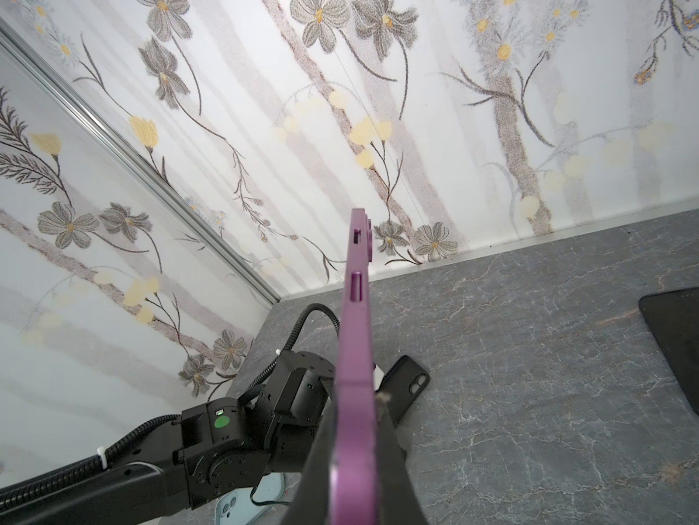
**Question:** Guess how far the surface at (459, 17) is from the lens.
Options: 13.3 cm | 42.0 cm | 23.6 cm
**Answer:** 42.0 cm

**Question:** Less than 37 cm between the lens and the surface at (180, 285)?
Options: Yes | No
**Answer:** No

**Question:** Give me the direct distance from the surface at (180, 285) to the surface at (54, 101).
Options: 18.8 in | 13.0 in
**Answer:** 18.8 in

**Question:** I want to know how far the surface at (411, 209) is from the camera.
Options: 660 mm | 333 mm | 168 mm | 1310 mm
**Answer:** 660 mm

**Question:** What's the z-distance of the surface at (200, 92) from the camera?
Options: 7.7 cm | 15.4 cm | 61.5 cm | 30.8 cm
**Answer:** 61.5 cm

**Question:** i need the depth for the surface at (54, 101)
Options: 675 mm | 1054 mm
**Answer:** 675 mm

